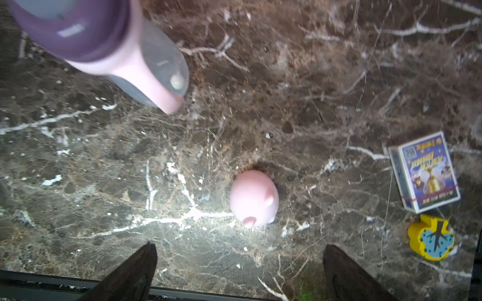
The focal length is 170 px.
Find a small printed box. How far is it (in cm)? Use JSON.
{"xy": [420, 158], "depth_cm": 22.3}
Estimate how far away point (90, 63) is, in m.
0.113
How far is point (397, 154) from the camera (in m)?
0.228
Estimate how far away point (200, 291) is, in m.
0.255
